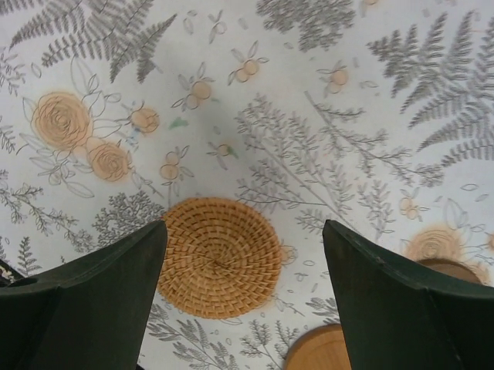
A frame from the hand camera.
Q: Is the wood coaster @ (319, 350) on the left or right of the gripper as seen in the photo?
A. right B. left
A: A.
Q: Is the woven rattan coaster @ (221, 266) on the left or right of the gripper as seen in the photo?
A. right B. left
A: B.
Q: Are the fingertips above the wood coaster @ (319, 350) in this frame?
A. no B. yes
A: B.
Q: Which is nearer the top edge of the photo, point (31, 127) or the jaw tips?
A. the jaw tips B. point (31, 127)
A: B.
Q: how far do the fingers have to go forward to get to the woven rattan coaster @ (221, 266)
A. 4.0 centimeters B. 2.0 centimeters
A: B.
